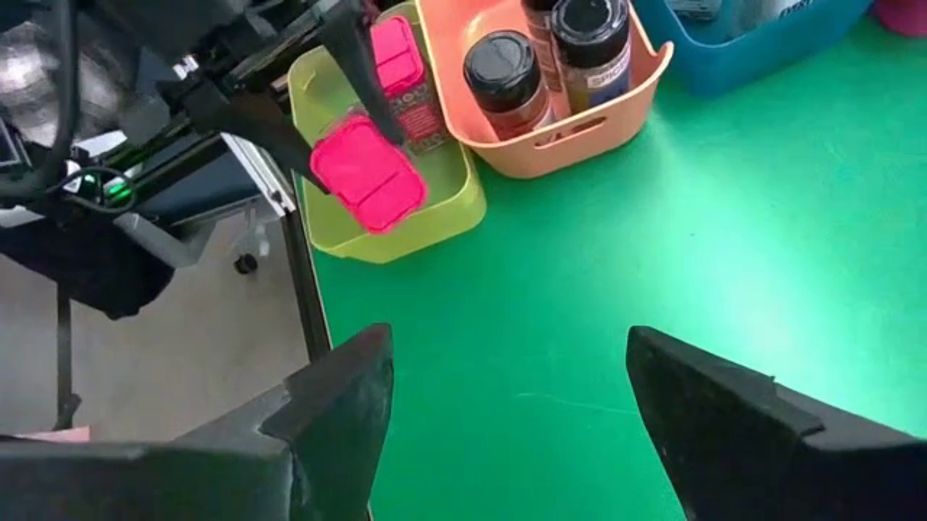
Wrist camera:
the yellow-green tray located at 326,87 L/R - left
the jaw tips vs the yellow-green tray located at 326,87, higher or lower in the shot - lower
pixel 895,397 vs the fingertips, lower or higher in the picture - lower
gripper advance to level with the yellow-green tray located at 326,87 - 35.1 centimetres
